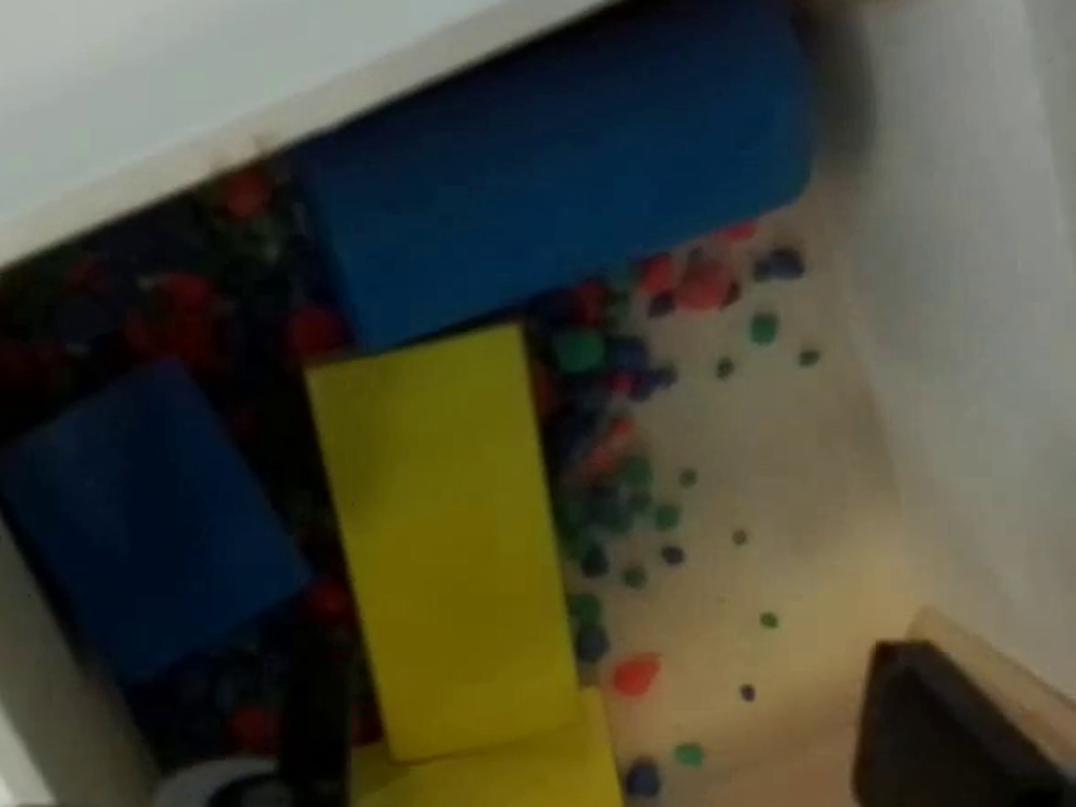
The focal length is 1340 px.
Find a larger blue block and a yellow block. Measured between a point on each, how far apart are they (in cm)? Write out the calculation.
Larger blue block: at (621, 139), depth ≈ 15.7 cm
Yellow block: at (428, 421), depth ≈ 17.7 cm
Gap in the image plane ≈ 3.8 cm
Depth gap = 17.7 − 15.7 = 2.0 cm
Distance = √(gap in the image plane² + depth gap²) = √(3.8² + 2.0²) = 4.3 cm
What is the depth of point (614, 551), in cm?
20.4
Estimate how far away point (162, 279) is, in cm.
18.4
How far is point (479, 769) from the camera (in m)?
0.194
